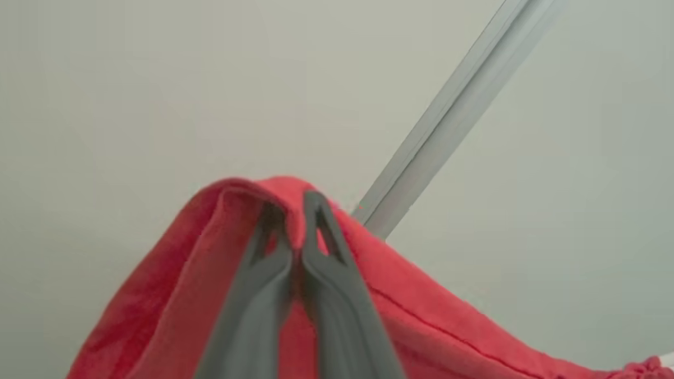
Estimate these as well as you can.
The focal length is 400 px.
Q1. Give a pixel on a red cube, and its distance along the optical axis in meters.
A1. I can't tell, because I don't see any red cube.

Q2. Please estimate how far the point at (351, 130) lies from the point at (264, 64). [meters] No need to be exact.
A2. My estimate is 0.12 m.

Q3. Give a pixel on a pale wall, and its distance along the optical axis in meters.
A3. (28, 58), 0.33 m

